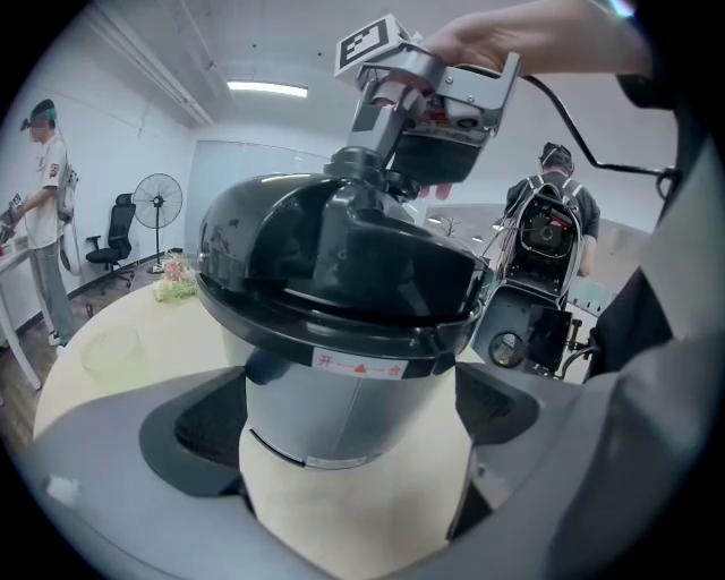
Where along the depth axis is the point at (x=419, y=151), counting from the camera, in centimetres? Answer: 13.3 centimetres.
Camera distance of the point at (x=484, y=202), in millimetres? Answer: 2788 millimetres.
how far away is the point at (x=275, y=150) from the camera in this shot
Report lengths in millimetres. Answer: 2724 millimetres.
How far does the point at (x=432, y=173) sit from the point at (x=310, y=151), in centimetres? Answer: 410.8 centimetres.
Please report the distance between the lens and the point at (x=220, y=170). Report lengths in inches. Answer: 97.2 inches.
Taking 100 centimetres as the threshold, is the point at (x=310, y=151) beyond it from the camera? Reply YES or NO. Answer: YES.
